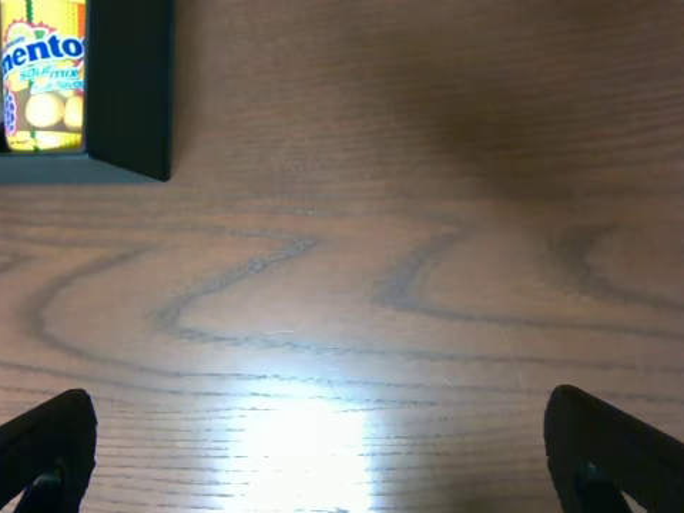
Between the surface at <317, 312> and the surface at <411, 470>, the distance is 10.5 cm.
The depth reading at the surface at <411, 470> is 26.7 cm.
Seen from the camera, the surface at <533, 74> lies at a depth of 26.2 cm.
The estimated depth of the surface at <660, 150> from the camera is 25.6 cm.
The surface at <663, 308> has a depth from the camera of 25.5 cm.
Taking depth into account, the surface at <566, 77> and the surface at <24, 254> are 34.9 cm apart.
